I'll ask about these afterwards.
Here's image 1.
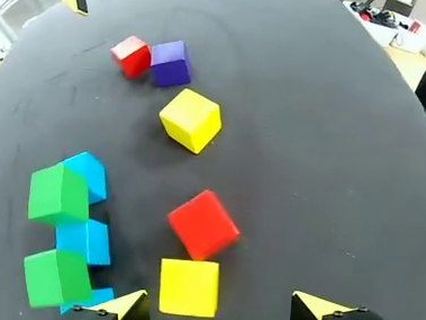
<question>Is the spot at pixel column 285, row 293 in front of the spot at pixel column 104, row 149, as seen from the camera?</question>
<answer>Yes.</answer>
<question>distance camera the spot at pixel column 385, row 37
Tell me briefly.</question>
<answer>That's 126.0 cm.</answer>
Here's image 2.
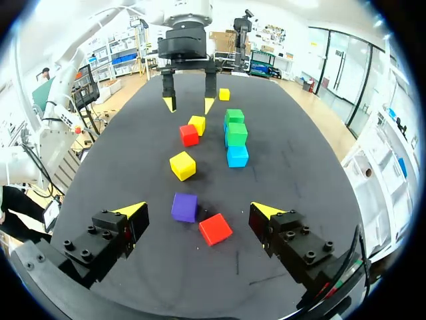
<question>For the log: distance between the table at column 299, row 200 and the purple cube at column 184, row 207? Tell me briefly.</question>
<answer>About 20.0 cm, straight-line.</answer>
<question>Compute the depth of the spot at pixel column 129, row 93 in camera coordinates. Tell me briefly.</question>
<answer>Estimated at 233.6 cm.</answer>
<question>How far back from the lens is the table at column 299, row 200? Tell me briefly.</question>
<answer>Close to 20.0 cm.</answer>
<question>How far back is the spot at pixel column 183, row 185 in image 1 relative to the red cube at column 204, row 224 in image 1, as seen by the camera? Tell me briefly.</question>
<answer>Around 4.3 cm, I think.</answer>
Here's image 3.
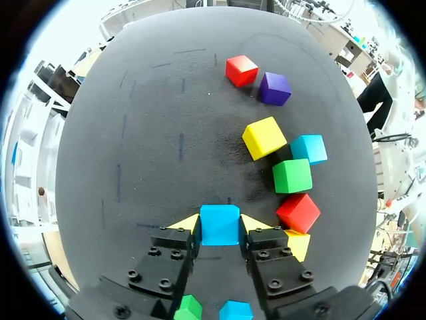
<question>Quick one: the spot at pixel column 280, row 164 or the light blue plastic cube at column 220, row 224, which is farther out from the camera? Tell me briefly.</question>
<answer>That's the spot at pixel column 280, row 164.</answer>
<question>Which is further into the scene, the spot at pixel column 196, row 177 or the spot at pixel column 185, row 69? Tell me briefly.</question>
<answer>The spot at pixel column 185, row 69 sits farther back.</answer>
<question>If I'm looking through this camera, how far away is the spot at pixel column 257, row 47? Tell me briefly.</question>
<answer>About 19.4 cm.</answer>
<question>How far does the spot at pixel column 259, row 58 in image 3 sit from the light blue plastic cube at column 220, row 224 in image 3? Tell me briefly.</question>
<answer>Close to 25.3 cm.</answer>
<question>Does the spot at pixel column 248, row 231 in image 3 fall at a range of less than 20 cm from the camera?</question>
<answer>Yes.</answer>
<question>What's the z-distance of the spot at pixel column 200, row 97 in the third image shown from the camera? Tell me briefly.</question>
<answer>Roughly 16.3 cm from the viewpoint.</answer>
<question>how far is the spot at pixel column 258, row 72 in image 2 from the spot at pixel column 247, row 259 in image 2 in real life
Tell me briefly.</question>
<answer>~431.0 cm</answer>
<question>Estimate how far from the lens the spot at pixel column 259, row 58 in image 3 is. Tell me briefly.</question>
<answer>Depth: 18.6 cm.</answer>
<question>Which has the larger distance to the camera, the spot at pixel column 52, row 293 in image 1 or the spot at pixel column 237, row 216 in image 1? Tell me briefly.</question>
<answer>It's the spot at pixel column 237, row 216 in image 1.</answer>
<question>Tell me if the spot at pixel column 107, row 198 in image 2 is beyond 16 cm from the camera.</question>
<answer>Yes.</answer>
